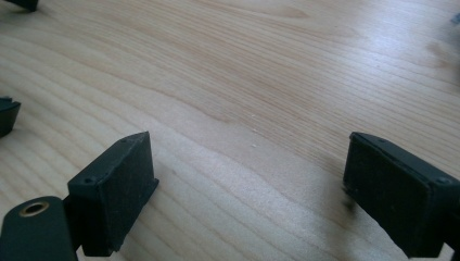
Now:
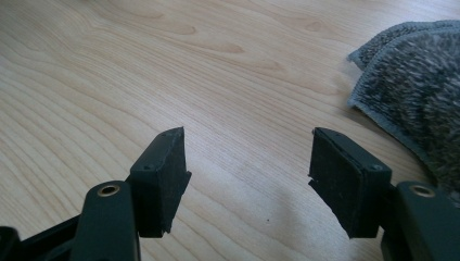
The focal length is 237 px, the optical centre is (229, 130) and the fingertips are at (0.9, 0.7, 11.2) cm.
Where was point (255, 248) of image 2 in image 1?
out of view
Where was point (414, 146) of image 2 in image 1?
out of view
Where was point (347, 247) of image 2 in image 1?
out of view
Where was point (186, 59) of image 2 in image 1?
[234, 24]
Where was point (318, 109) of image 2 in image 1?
[424, 85]
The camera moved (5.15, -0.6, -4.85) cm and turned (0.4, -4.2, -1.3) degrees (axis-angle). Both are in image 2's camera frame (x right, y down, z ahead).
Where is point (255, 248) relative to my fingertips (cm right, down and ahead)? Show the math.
Match in image 1: out of view, so can't triangulate
Depth by eye ≈ 12.5 cm
Right of the camera = (x - centre x) · depth / focal length = (255 - 229) · 12.5 / 237 = 1.4 cm
Down from the camera = (y - centre y) · depth / focal length = (248 - 130) · 12.5 / 237 = 6.2 cm
From the fingertips = (right, down, depth) - fingertips = (1.4, 6.2, 12.5) - (0.9, 0.7, 11.2) = (0.5, 5.5, 1.3) cm
Between the fingers? no
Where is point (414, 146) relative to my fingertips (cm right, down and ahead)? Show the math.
Match in image 1: out of view, so can't triangulate
Depth by eye ≈ 14.0 cm
Right of the camera ≈ 11.1 cm
Down from the camera ≈ 1.0 cm
From the fingertips = (right, down, depth) - fingertips = (11.1, 1.0, 14.0) - (0.9, 0.7, 11.2) = (10.2, 0.3, 2.8) cm
Between the fingers? no
